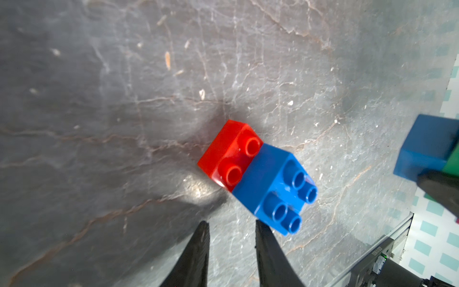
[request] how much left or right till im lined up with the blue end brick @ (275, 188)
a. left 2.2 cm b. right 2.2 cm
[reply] b
